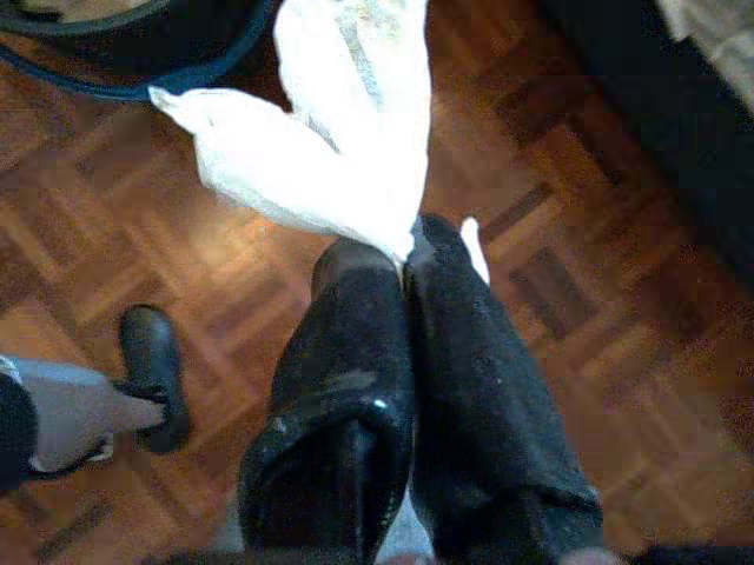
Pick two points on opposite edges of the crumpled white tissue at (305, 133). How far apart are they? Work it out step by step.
Actual span ~ 4.3 cm
Edge pixels: (190, 133), (428, 133)
Span in the image = 428 - 190 = 238 px
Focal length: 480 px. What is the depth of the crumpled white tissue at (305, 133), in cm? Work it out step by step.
Distance = focal length * actual span / span in the image = 480 * 4.3 / 238 = 8.7 cm
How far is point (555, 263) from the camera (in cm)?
73.1
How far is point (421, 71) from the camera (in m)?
0.089
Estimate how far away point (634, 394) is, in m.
0.747
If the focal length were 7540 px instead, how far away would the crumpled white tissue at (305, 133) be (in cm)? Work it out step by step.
Distance = focal length * actual span / span in the image = 7540 * 4.3 / 238 = 136.2 cm
